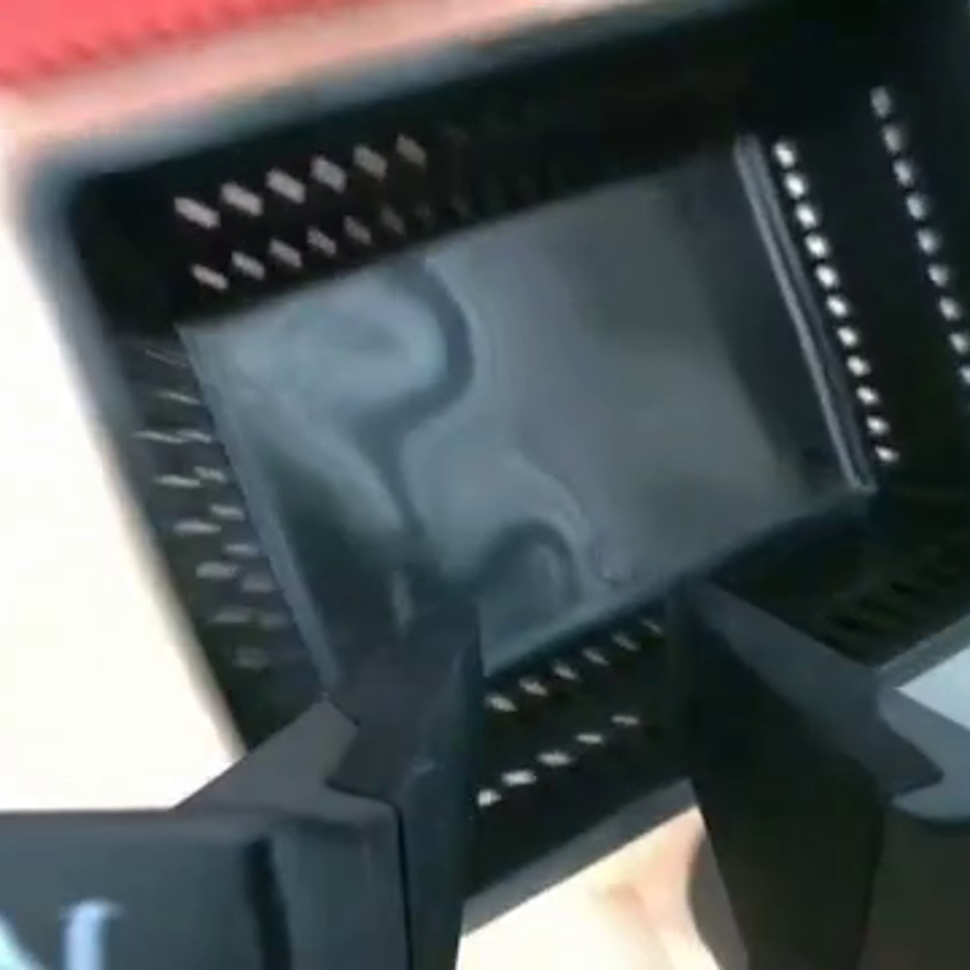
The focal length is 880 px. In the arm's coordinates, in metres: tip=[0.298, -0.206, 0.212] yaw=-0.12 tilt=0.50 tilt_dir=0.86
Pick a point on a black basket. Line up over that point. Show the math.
Black basket: pixel (545, 459)
Going straight down, the gripper lands at: (344, 569)
Gap right in the picture ≈ 0.072 m
Gap up in the picture ≈ 0.039 m
Picture right, in the arm's axes = (cos(yaw), sin(yaw)) = (cos(-0.12), sin(-0.12)) = (0.993, -0.120)
Picture up, in the arm's axes = (-sin(yaw), cos(yaw)) = (0.120, 0.993)
Move = gap right × picture right + gap up × picture up = 0.072 × (0.993, -0.120) + 0.039 × (0.120, 0.993) = (0.076, 0.030) m
Goal = tip + move = (0.298, -0.206) + (0.076, 0.030) = (0.374, -0.176) m
Distance to move = √(0.076² + 0.030²) = 0.082 m
Lined up before the move (within 0.02 m)? 0.082 ≥ 0.02, so no
